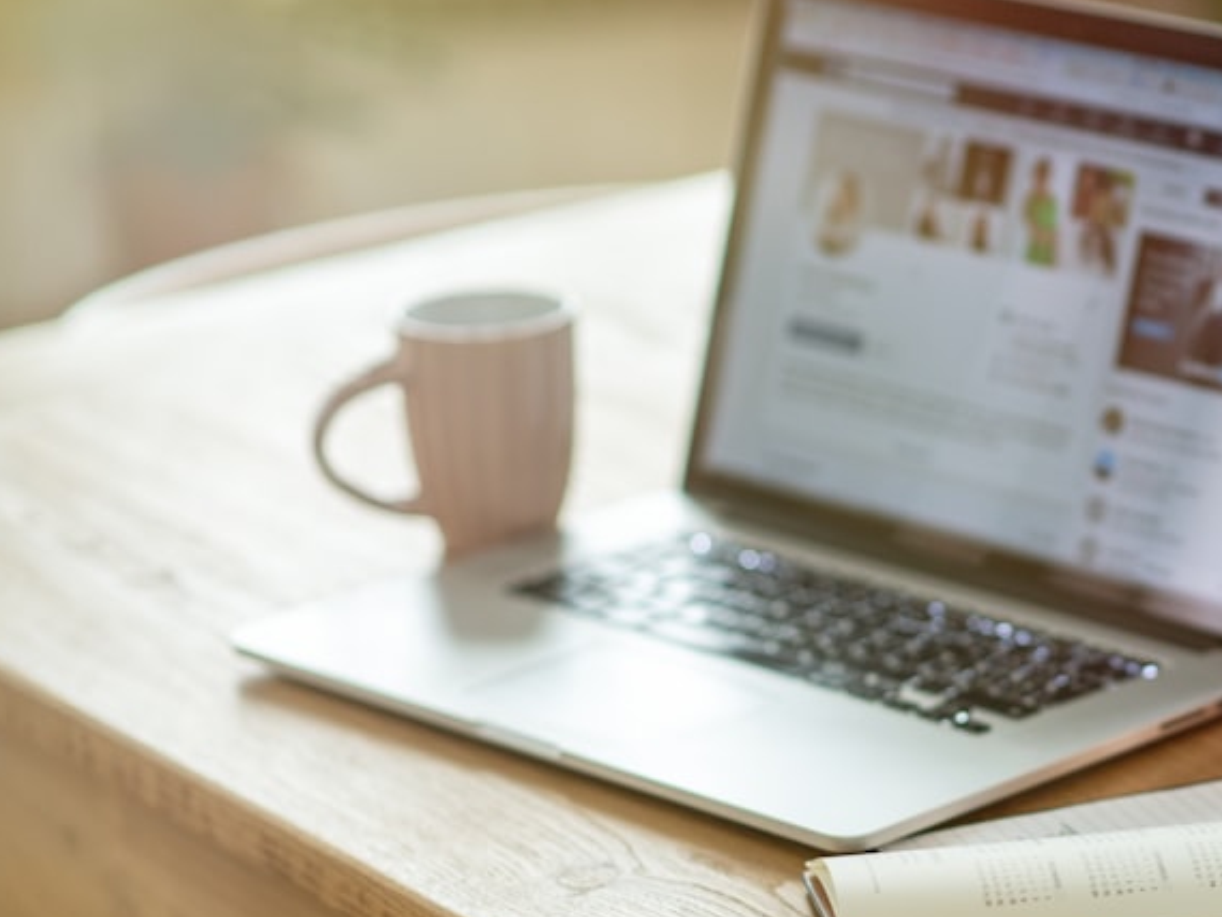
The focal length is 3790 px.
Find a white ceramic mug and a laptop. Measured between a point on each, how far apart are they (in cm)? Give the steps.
White ceramic mug: at (477, 413), depth ≈ 152.8 cm
Laptop: at (930, 421), depth ≈ 152.6 cm
Difference across the image ≈ 18.3 cm
Depth difference = 152.8 - 152.6 = 0.2 cm
Straight-line distance = sqrt(difference across the image^2 + depth difference^2) = sqrt(18.3^2 + 0.2^2) = 18.3 cm
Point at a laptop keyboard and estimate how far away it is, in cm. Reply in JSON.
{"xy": [834, 630], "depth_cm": 145.9}
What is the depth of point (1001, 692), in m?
1.39
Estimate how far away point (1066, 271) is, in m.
1.48
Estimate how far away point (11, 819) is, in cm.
155.6
